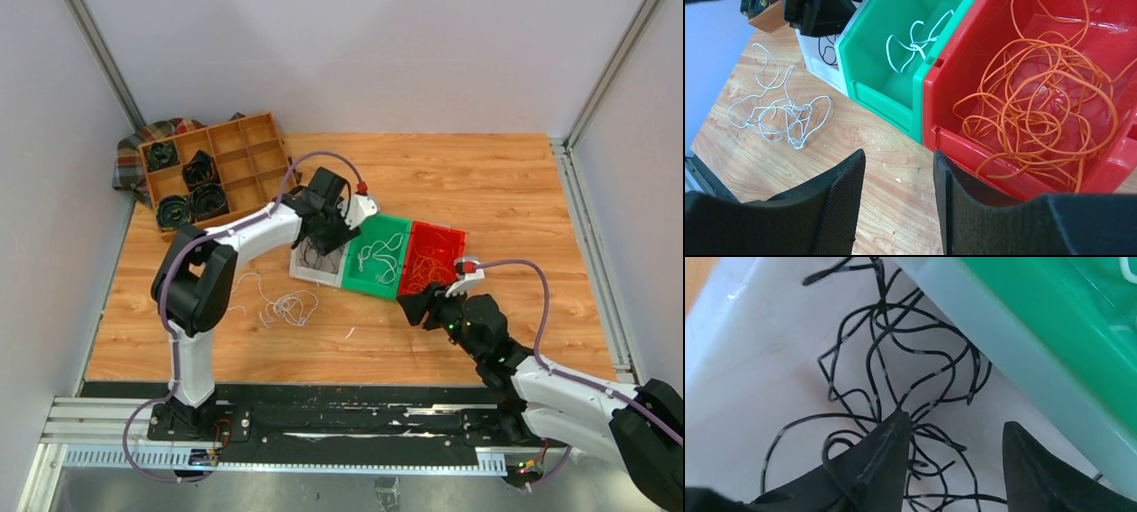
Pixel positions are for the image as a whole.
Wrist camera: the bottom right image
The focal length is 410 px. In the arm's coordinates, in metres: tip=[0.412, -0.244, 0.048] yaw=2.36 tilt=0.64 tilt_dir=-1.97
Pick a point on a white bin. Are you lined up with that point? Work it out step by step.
White bin: at (711, 361)
Going straight down, the gripper lands at: (970, 404)
Offset right in the image ~ -0.056 m
Offset up in the image ~ 0.031 m
Image right, in the arm's axes = (cos(yaw), sin(yaw)) = (cos(2.36), sin(2.36)) = (-0.710, 0.704)
Image up, in the arm's axes = (-sin(yaw), cos(yaw)) = (-0.704, -0.710)
Move = offset right * image right + offset up * image up = -0.056 * (-0.710, 0.704) + 0.031 * (-0.704, -0.710) = (0.018, -0.061) m
Goal = tip + move = (0.412, -0.244) + (0.018, -0.061) = (0.430, -0.305) m
Distance to move = sqrt(0.018**2 + (-0.061)**2) = 0.064 m
Lined up (within 0.02 m)? 0.064 >= 0.02, so no
